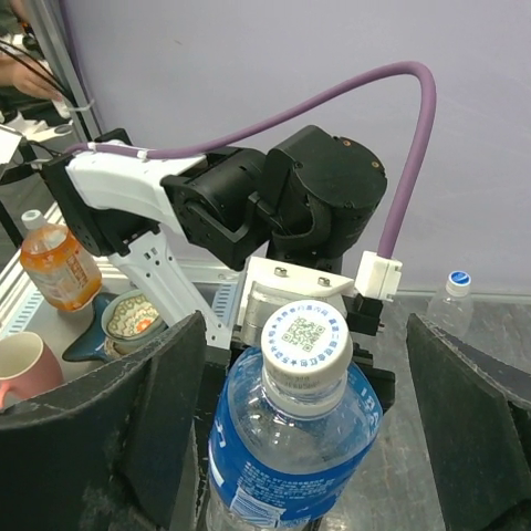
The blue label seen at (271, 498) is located 8 centimetres from the end effector's fingertips.
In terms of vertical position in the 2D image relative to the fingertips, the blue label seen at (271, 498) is further down.
